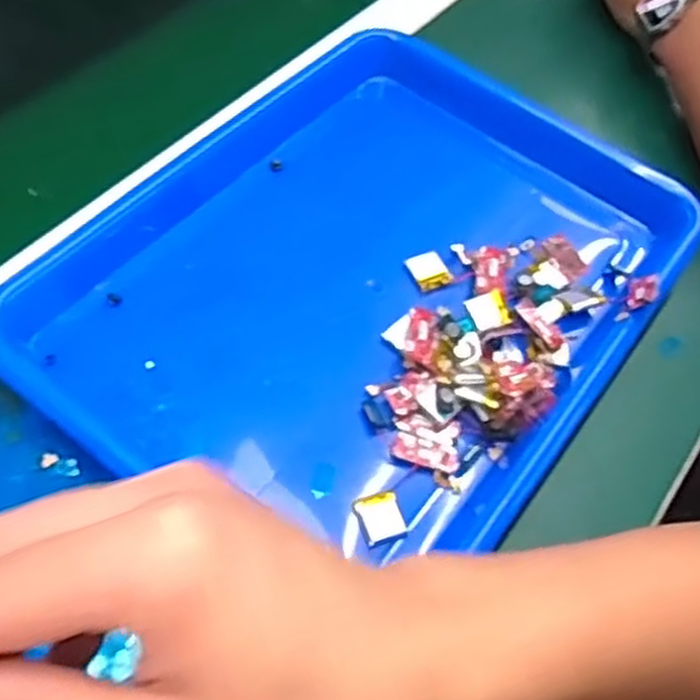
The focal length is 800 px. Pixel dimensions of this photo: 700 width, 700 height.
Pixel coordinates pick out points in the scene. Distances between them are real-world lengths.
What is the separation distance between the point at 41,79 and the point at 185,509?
23.10 inches

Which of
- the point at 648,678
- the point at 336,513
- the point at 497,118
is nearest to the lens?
the point at 648,678

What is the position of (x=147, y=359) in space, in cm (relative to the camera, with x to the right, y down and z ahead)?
(-9.9, 0.5, 38.8)

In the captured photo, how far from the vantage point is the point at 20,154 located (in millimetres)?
649

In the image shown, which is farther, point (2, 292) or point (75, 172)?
point (75, 172)

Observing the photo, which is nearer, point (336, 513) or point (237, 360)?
point (336, 513)

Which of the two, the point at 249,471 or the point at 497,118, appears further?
the point at 497,118

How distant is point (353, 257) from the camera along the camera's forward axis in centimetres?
44.6

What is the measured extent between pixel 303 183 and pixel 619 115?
0.25 meters

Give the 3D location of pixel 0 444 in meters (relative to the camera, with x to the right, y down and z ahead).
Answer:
(-0.160, 0.043, 0.365)

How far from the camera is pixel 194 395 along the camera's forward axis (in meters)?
0.38

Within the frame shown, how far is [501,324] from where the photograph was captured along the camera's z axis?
416 millimetres

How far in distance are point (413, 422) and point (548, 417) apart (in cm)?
6.4

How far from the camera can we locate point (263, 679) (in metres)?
0.18

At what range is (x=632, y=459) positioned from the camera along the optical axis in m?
0.45

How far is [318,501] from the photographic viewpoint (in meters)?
0.36

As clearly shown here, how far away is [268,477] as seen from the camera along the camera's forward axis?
364mm

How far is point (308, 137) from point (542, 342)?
19.1 cm

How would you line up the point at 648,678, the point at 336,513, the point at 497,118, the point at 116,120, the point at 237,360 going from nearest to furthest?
the point at 648,678 < the point at 336,513 < the point at 237,360 < the point at 497,118 < the point at 116,120

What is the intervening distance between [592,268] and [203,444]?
232 mm

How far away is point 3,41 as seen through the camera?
2.092 feet

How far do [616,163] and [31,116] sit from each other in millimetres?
462

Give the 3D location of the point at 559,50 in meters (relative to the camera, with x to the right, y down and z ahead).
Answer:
(0.157, -0.224, 0.598)
